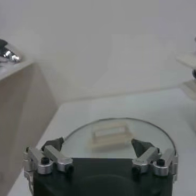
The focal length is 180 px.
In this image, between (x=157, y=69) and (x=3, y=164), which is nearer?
(x=157, y=69)

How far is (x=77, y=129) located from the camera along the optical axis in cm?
52.2

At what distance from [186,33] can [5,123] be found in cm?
84.7

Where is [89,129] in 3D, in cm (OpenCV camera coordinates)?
(-2.6, 9.1, 51.1)

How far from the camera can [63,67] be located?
2.286 ft

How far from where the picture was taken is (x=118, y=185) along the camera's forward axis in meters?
0.130

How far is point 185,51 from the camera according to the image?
65.6 cm

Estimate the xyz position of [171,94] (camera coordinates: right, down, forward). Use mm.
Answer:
(269, -13, 649)

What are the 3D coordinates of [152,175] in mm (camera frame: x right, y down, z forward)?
(45, 64, 146)

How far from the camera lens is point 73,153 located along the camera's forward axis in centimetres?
42.9

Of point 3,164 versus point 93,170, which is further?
point 3,164

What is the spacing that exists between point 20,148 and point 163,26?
2.745 ft

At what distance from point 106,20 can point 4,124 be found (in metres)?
0.644

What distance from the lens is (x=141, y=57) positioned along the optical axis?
66.9 cm

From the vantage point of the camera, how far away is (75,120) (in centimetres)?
58.5

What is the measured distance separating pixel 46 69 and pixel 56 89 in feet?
0.295

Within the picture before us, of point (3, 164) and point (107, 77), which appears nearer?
point (107, 77)

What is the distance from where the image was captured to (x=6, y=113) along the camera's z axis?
78.5cm

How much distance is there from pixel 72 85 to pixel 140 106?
29.1 centimetres

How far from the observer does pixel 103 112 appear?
60.7 cm

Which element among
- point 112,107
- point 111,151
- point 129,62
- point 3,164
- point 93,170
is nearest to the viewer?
point 93,170

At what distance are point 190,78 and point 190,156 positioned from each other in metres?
0.413

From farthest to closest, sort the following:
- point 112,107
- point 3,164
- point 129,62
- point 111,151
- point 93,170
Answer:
point 3,164 → point 129,62 → point 112,107 → point 111,151 → point 93,170
